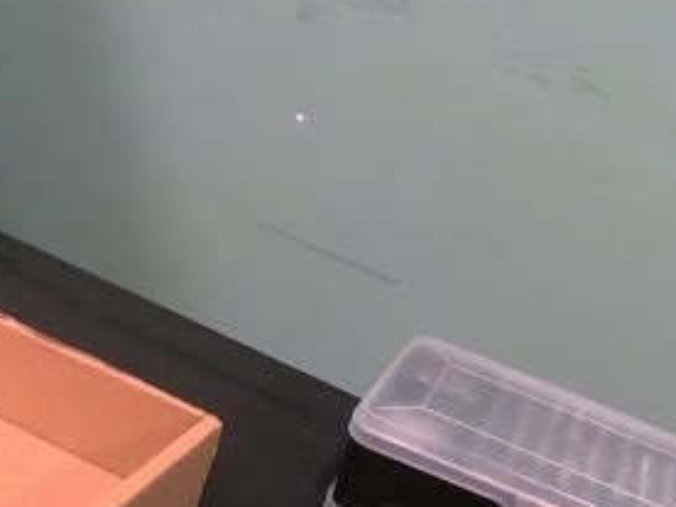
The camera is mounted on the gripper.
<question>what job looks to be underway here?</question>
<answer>can't tell from this view</answer>
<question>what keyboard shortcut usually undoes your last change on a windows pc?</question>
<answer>ctrl + z</answer>
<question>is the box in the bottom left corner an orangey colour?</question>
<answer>yes, it's an orangey tan colour.</answer>
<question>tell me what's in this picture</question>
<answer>there's a box at the lower left and a plastic case with a lid at the lower right, with a dark strip and a big pale grey-green surface behind them.</answer>
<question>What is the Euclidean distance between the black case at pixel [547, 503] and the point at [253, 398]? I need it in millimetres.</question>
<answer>151 mm.</answer>
